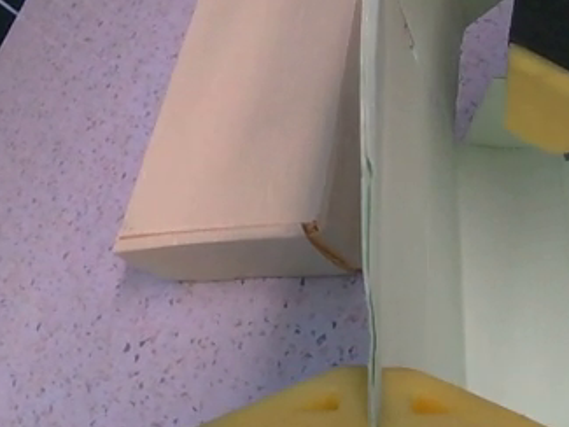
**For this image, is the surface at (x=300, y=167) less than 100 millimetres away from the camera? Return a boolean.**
False

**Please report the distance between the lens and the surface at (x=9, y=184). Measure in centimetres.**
46.1 centimetres

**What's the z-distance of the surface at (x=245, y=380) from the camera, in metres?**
0.290 metres

